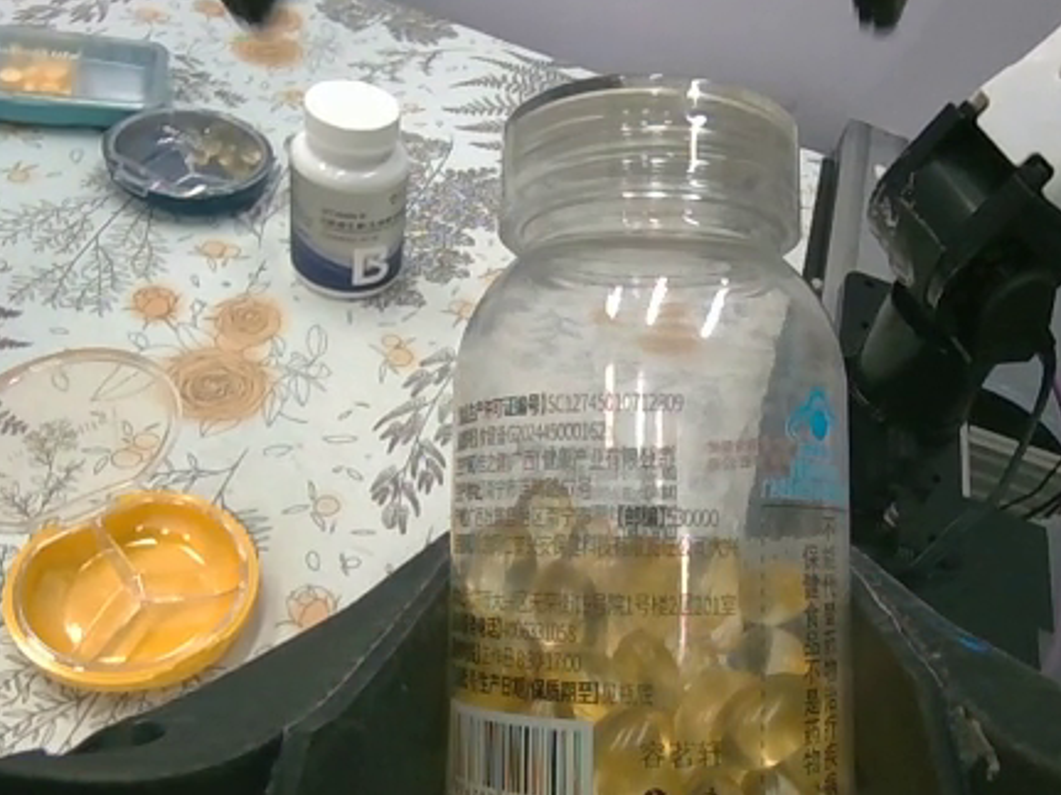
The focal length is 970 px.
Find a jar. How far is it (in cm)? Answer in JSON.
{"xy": [651, 754], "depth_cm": 9.7}
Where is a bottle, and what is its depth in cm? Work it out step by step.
Position in the image: (345, 158)
Edge pixels: (348, 82), (348, 296)
Apparent size = 296 − 82 = 214 px
Physical size ≈ 9.3 cm
Distance from the camera = focal length × physical size ÷ apparent size = 970 × 9.3 ÷ 214 = 42.2 cm
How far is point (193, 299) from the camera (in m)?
0.423
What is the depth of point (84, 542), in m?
0.319
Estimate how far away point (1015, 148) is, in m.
0.378
